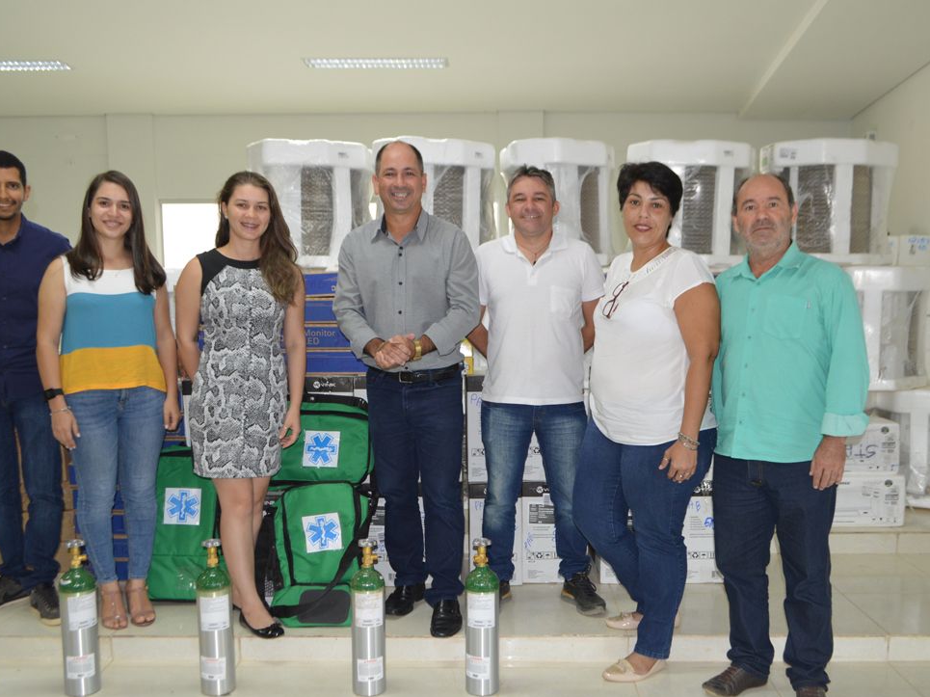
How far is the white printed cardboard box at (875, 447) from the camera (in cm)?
400.4
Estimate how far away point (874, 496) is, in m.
3.889
